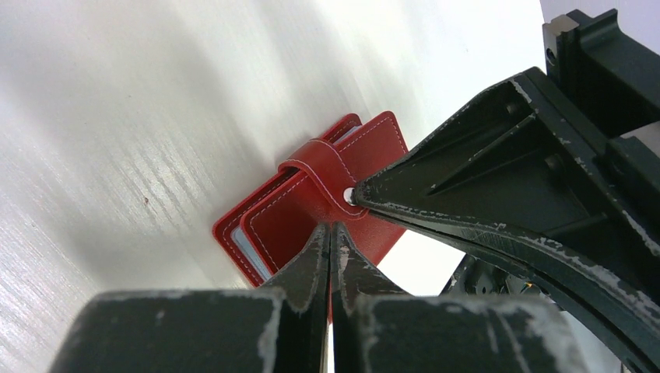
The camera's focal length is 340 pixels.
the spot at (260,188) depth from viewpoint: 156 mm
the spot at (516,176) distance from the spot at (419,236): 127 mm
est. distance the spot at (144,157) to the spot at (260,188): 49 mm
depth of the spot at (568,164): 101 mm
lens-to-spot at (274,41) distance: 164 mm
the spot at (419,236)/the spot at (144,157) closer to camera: the spot at (144,157)
